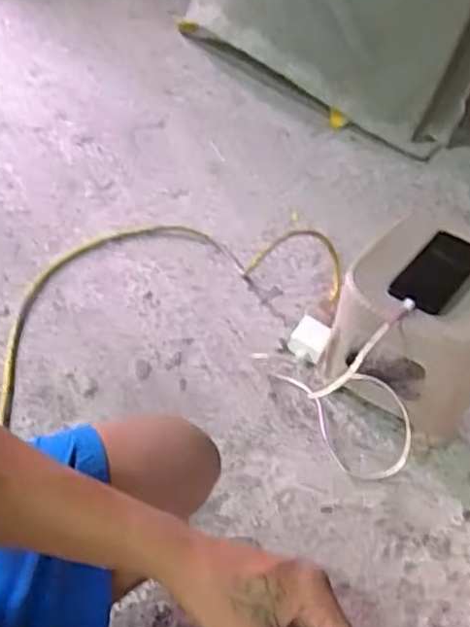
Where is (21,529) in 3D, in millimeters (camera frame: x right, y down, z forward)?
(-133, 136, 393)

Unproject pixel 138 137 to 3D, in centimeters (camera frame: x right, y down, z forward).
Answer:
(-19.5, -34.7, 141.1)

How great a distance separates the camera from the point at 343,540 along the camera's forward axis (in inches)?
31.16

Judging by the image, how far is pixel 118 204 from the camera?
1275 millimetres

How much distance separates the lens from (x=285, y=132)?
1478 mm

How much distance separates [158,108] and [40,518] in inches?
47.63

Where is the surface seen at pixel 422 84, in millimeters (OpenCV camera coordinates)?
(370, -435, 1335)

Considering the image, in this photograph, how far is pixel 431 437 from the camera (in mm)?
887

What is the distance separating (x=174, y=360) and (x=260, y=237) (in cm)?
34.4

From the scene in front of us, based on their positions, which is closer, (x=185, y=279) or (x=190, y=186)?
(x=185, y=279)

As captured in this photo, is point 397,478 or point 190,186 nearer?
point 397,478

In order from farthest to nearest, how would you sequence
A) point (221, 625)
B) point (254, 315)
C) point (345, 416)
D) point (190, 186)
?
point (190, 186), point (254, 315), point (345, 416), point (221, 625)

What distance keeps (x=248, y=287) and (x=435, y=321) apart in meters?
0.39

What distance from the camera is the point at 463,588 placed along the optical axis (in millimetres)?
744

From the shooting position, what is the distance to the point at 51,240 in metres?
1.20

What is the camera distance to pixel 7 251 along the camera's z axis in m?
1.17

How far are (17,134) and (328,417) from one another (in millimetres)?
926

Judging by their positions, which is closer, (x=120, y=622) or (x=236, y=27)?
(x=120, y=622)

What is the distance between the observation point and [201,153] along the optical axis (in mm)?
1389

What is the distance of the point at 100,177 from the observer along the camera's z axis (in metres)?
1.32

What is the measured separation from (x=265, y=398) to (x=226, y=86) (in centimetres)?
88.3

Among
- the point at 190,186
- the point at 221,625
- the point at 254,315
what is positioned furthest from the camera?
the point at 190,186

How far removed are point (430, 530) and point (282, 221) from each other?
0.67 meters
